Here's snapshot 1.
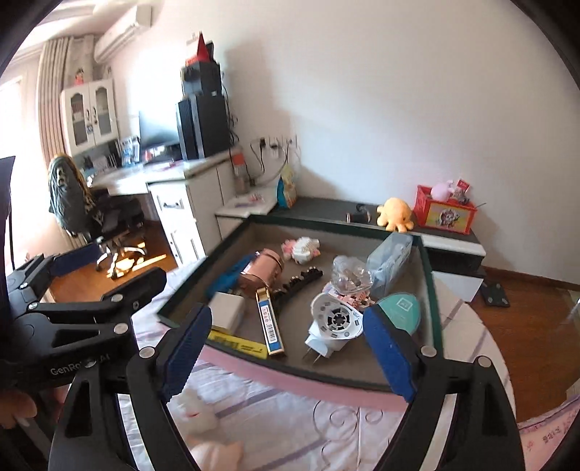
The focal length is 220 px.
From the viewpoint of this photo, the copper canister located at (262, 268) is 276 millimetres away.
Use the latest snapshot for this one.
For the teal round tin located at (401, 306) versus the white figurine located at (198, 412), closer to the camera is the white figurine.
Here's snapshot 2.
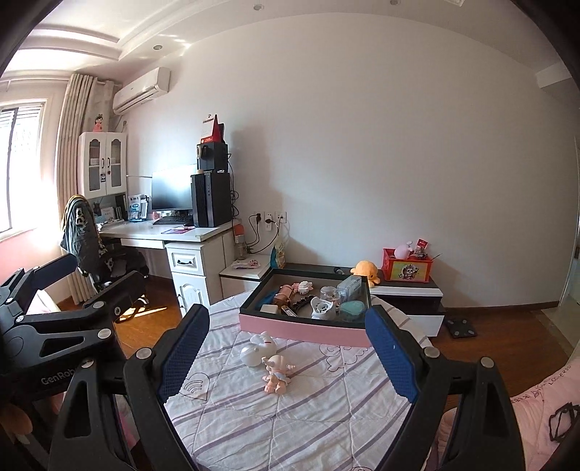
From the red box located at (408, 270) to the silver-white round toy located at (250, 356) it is 1287 millimetres.
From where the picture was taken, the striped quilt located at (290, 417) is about 257 millimetres away.
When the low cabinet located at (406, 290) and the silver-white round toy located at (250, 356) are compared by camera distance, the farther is the low cabinet.
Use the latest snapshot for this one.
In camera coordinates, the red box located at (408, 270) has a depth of 1305 millimetres.
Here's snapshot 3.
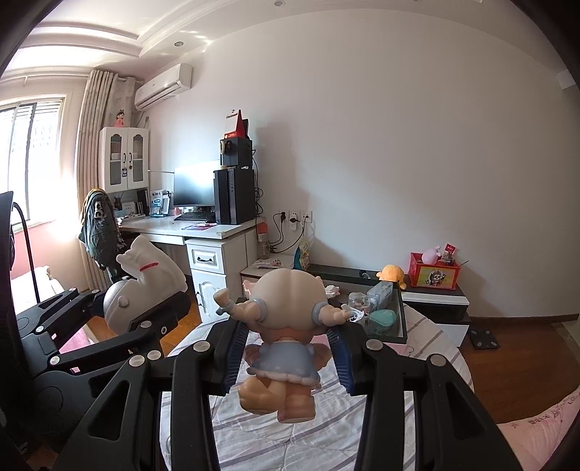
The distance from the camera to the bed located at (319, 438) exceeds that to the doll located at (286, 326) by 110 millimetres.
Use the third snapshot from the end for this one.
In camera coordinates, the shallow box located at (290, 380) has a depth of 162 millimetres.
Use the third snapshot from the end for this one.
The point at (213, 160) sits 1091 millimetres from the camera.
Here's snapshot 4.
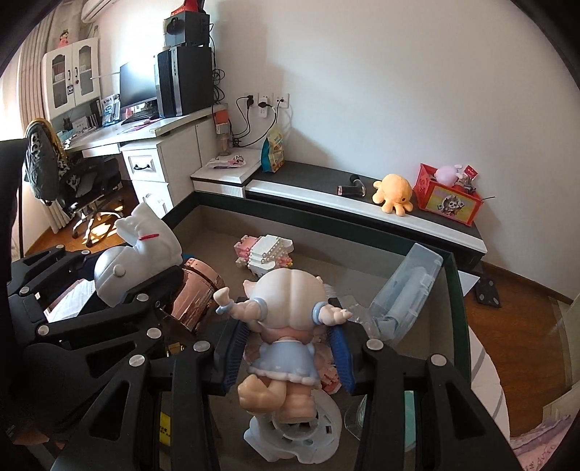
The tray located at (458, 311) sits 135 millimetres from the camera.
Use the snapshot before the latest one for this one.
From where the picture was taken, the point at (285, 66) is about 1315 millimetres away.
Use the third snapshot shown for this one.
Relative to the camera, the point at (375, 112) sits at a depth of 1222 millimetres.
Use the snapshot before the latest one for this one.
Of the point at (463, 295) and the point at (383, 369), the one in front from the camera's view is the point at (383, 369).
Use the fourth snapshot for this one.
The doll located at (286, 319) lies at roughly 94 millimetres from the camera.
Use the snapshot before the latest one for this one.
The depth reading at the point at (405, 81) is 1066 millimetres.
